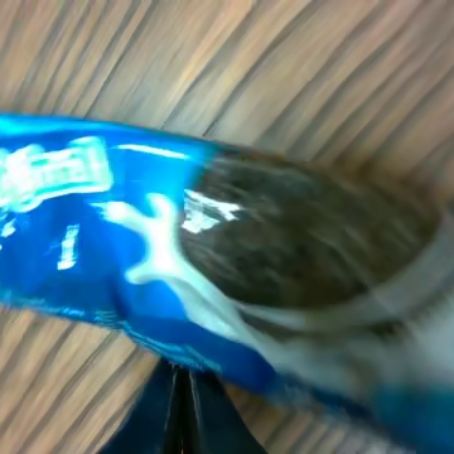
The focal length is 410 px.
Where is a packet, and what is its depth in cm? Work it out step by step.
Position in the image: (298, 279)
Edges: (168, 358), (228, 146)
Span in pixels = sqrt((228 - 168)^2 + (358 - 146)^2) = 220 px
True span: about 4.4 cm
Depth = focal length * true span / span in pixels = 410 * 4.4 / 220 = 8.2 cm
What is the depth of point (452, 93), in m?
0.09
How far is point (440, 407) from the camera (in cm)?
7.2
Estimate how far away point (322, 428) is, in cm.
10.4
